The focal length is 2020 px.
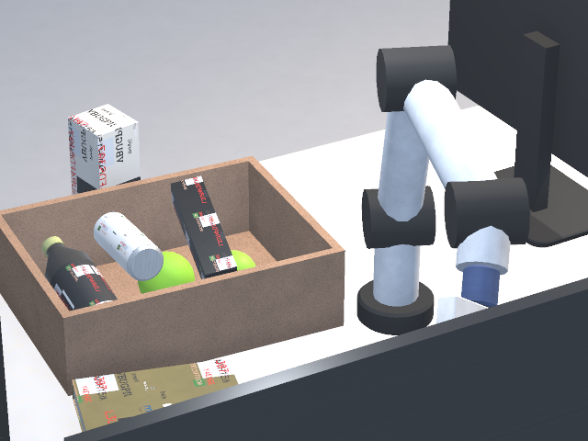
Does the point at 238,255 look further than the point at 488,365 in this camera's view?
Yes

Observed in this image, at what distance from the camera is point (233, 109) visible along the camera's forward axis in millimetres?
5434

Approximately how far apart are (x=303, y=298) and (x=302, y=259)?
5.9 centimetres

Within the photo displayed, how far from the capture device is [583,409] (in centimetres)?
229.6

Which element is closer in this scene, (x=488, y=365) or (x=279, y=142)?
(x=488, y=365)

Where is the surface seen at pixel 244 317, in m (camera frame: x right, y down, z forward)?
(-0.065, 0.129, 2.691)

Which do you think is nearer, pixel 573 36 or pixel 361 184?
pixel 573 36

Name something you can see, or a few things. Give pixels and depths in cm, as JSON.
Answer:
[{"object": "box", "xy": [202, 228], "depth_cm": 277.1}]

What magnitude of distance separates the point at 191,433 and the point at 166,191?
0.92 meters

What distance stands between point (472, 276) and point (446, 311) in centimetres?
6.5

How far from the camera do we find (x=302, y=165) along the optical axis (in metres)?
3.18

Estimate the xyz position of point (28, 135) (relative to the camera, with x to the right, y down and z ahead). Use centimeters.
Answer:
(-69.4, -22.3, 529.8)

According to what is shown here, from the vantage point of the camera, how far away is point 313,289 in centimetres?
272.1

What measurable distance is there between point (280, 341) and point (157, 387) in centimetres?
22.1

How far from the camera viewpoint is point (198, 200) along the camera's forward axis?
2803 mm

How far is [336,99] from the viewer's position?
5.49m

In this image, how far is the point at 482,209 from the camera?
2378 millimetres

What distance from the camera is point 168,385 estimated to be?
8.506ft
